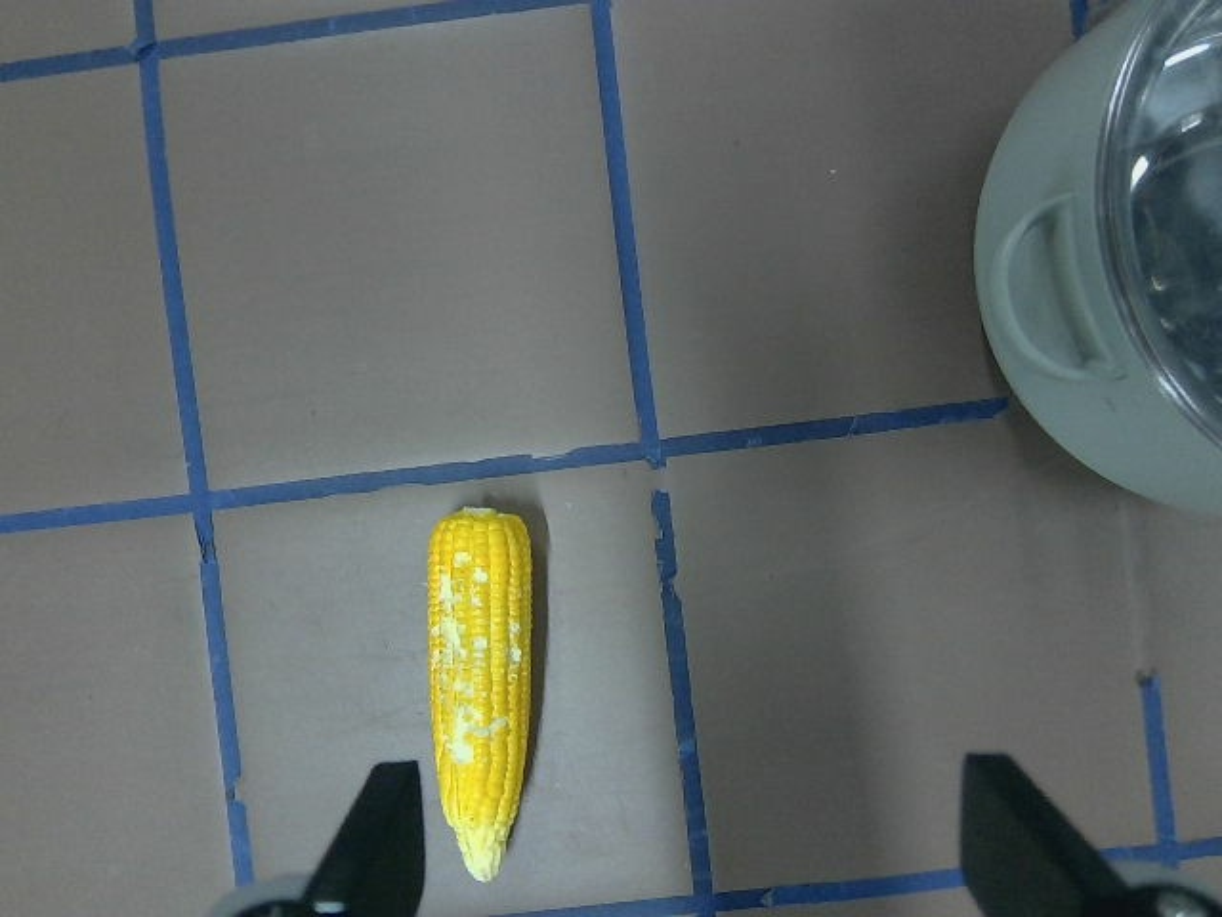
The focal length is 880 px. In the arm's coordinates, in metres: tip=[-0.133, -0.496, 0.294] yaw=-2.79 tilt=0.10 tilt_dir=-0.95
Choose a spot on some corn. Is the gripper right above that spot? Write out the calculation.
Corn: at (482, 545)
Going straight down, the gripper lands at: (656, 568)
Gap right in the image ≈ -0.082 m
Gap up in the image ≈ 0.017 m
Image right, in the arm's axes = (cos(yaw), sin(yaw)) = (cos(-2.79), sin(-2.79)) = (-0.939, -0.344)
Image up, in the arm's axes = (-sin(yaw), cos(yaw)) = (0.344, -0.939)
Move = gap right × image right + gap up × image up = -0.082 × (-0.939, -0.344) + 0.017 × (0.344, -0.939) = (0.083, 0.012) m
Target = tip + move = (-0.133, -0.496) + (0.083, 0.012) = (-0.050, -0.484) m
Distance to move = √(0.083² + 0.012²) = 0.084 m
Lined up (within 0.02 m)? 0.084 ≥ 0.02, so no
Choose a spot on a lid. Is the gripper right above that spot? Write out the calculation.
Lid: at (1159, 153)
Going straight down, the gripper lands at: (656, 568)
Gap right in the image ≈ 0.233 m
Gap up in the image ≈ 0.197 m
Image right, in the arm's axes = (cos(yaw), sin(yaw)) = (cos(-2.79), sin(-2.79)) = (-0.939, -0.344)
Image up, in the arm's axes = (-sin(yaw), cos(yaw)) = (0.344, -0.939)
Move = gap right × image right + gap up × image up = 0.233 × (-0.939, -0.344) + 0.197 × (0.344, -0.939) = (-0.151, -0.265) m
Target = tip + move = (-0.133, -0.496) + (-0.151, -0.265) = (-0.284, -0.761) m
Distance to move = √((-0.151)² + (-0.265)²) = 0.305 m
Lined up (within 0.02 m)? 0.305 ≥ 0.02, so no
